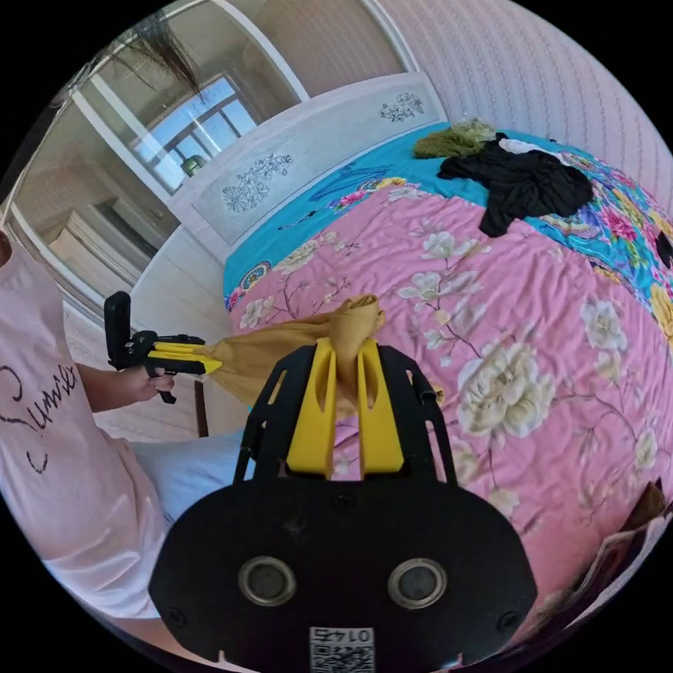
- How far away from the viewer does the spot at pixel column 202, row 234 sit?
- 0.867 metres
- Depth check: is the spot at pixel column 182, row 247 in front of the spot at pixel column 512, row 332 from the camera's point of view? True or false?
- false
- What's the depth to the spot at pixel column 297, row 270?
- 0.612 metres
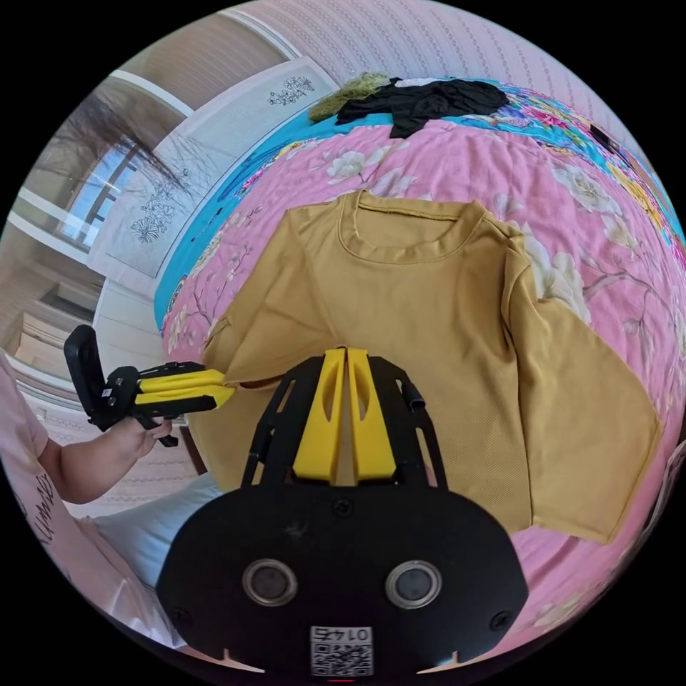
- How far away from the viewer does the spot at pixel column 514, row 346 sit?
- 0.115 metres
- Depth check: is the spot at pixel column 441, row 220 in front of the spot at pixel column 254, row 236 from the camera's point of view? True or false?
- true
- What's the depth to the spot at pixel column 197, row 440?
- 0.289 metres
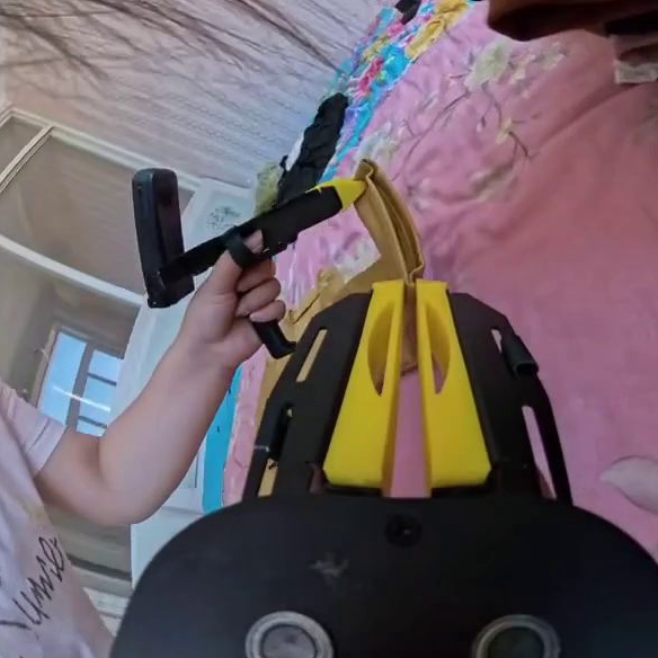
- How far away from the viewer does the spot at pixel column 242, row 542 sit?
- 0.051 metres
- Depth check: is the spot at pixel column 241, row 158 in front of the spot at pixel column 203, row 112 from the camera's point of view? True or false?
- false
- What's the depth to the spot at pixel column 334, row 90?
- 1.079 metres
